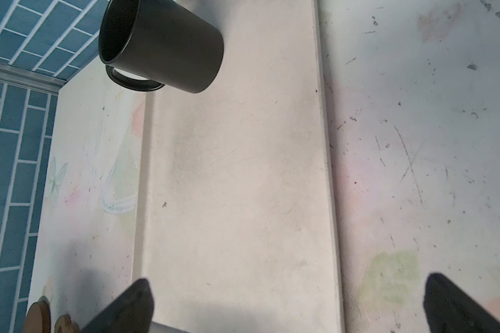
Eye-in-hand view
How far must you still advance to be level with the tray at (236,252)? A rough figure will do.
Roughly 12 cm
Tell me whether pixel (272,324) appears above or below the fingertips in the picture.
Below
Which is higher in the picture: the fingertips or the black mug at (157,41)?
The black mug at (157,41)
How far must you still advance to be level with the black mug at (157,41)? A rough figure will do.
Roughly 20 cm
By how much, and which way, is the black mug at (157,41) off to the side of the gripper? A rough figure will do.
Left 12 cm
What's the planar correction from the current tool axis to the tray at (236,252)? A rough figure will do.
Left 4 cm; down 12 cm
